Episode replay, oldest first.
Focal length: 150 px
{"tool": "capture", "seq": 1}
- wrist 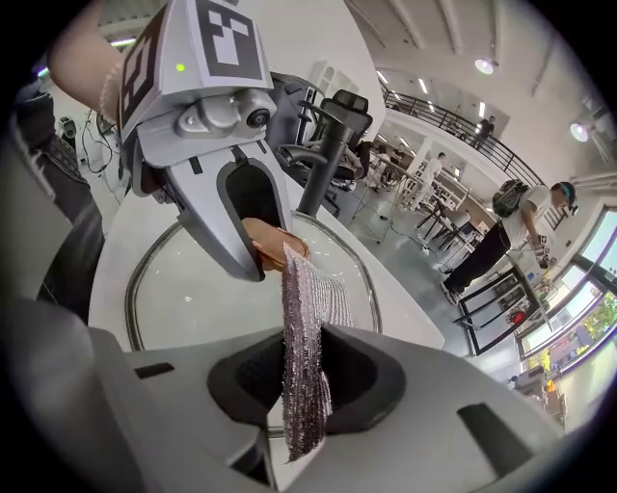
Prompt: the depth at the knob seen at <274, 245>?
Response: Approx. 0.11 metres.

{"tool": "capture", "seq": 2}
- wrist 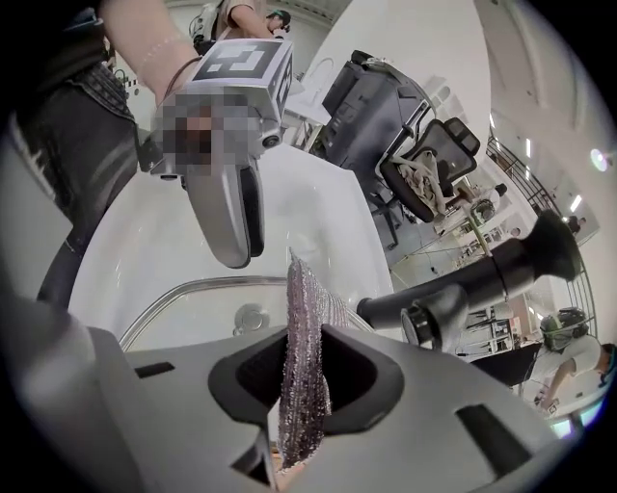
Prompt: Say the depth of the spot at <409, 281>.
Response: Approx. 1.13 metres.

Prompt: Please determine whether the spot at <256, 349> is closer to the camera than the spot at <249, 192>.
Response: Yes.

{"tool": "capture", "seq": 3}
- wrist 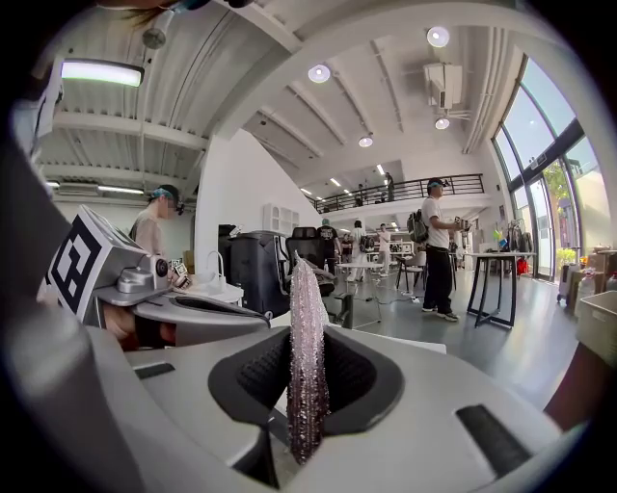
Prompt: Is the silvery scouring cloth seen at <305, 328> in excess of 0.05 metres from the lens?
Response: Yes.

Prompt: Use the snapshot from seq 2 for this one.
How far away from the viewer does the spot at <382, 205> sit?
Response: Approx. 1.15 metres.

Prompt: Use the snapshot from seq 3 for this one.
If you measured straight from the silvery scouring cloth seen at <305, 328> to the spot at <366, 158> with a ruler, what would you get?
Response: Approx. 7.35 metres.

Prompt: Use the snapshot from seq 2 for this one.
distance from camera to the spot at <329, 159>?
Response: Approx. 1.16 metres.

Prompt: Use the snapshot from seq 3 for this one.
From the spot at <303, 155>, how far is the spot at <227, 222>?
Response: Approx. 5.75 metres.

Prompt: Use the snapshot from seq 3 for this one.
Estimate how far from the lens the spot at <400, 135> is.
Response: Approx. 4.72 metres.

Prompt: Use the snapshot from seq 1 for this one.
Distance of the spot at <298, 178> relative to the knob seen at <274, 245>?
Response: Approx. 1.65 metres.

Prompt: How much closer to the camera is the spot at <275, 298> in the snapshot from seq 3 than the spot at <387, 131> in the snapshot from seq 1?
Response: 2.36 metres.

